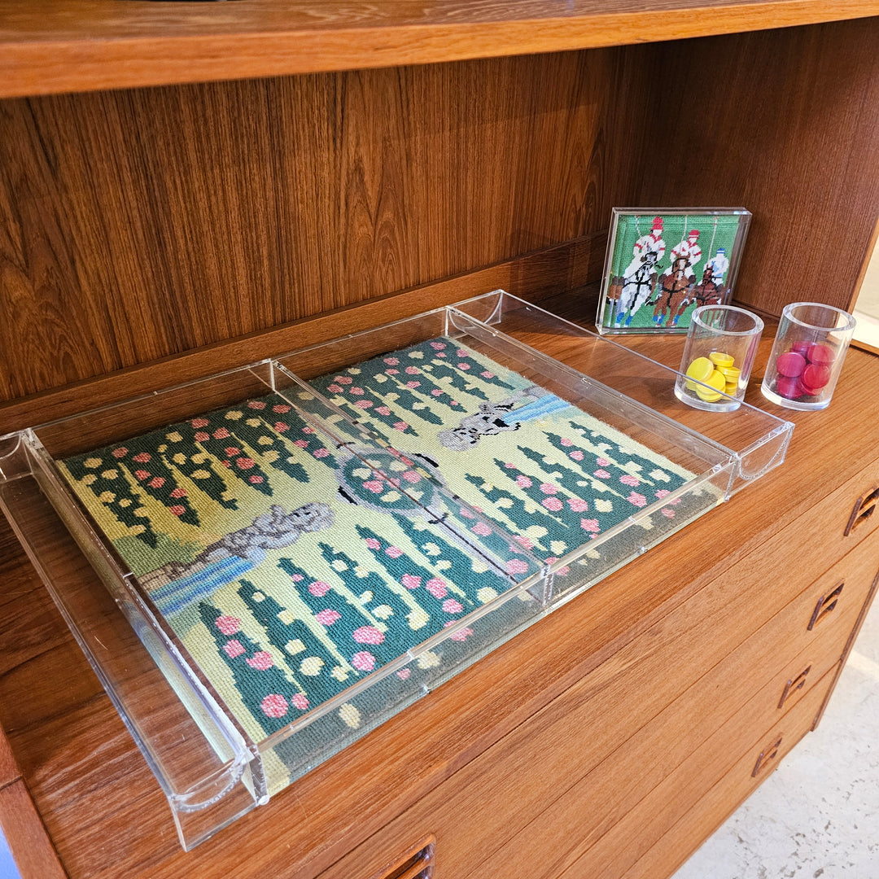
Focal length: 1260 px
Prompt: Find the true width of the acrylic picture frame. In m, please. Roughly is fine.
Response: 0.12

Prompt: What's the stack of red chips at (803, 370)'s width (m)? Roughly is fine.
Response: 0.06

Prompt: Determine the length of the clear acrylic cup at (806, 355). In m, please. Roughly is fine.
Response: 0.10

